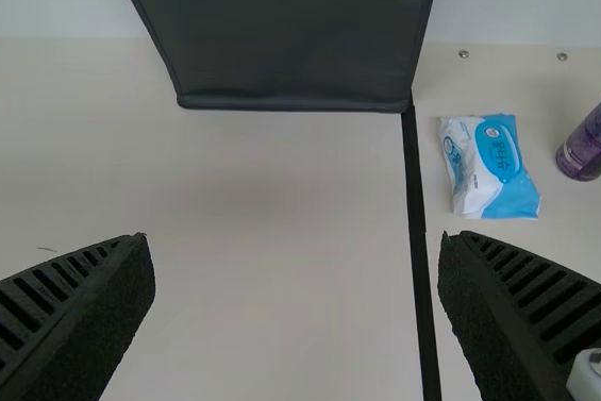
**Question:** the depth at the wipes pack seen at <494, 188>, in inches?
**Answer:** 17.2 inches

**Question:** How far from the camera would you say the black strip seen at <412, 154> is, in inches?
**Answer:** 20.3 inches

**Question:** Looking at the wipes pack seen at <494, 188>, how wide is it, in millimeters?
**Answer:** 78 millimeters

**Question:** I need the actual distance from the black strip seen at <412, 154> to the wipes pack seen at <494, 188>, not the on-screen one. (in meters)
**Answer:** 0.115 meters

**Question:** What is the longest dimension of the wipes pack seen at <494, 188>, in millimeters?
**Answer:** 118 millimeters

